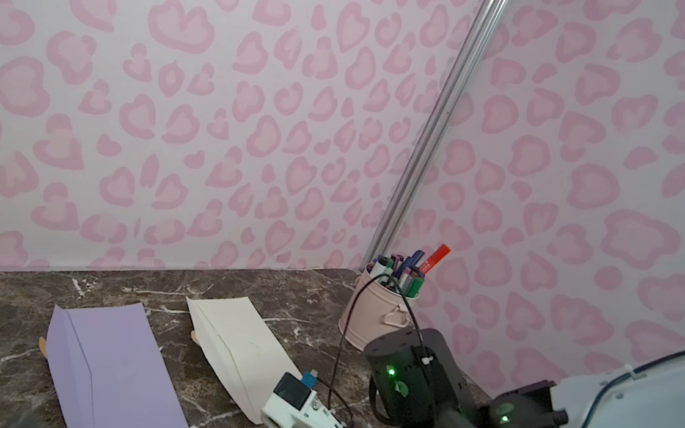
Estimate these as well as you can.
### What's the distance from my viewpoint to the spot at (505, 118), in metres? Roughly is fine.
0.90 metres

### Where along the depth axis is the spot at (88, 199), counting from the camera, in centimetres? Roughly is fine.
54 centimetres

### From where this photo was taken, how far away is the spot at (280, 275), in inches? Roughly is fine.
32 inches

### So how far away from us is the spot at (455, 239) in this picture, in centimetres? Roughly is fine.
96 centimetres

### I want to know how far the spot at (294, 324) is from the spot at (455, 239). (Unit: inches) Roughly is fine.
17 inches

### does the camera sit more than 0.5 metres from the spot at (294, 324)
yes

